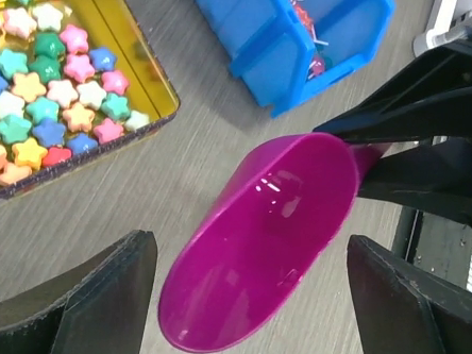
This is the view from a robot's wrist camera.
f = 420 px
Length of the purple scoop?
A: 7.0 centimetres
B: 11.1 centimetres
B

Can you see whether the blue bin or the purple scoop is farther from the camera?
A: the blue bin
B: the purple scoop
A

